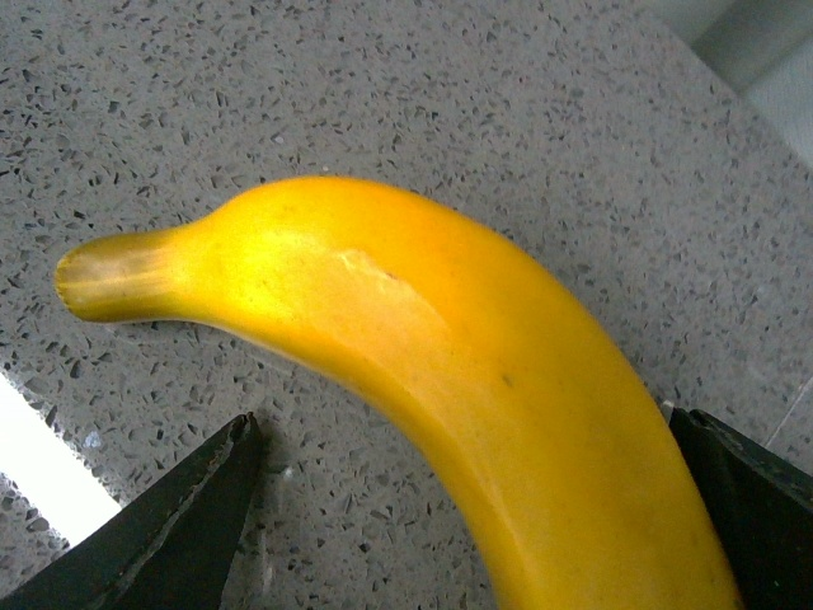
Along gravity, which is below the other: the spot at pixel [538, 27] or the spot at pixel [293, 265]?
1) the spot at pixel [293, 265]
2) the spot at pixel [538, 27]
2

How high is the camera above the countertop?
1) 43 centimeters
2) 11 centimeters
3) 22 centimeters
2

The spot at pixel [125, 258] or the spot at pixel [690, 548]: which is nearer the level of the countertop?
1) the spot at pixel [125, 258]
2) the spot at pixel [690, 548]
1

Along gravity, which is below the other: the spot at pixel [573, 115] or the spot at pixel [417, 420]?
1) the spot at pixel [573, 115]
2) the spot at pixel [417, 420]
1

